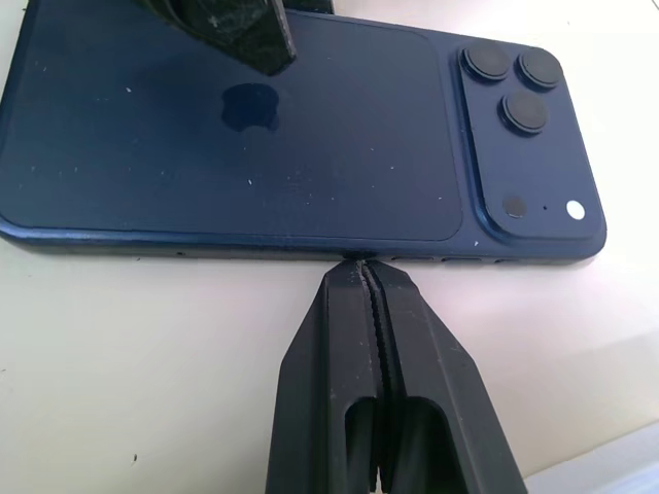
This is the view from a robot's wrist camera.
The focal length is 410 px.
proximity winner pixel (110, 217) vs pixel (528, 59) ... pixel (110, 217)
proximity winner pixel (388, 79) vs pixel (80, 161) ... pixel (80, 161)
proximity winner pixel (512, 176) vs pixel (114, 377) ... pixel (114, 377)
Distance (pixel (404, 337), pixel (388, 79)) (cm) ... 7.7
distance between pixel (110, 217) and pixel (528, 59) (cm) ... 12.4
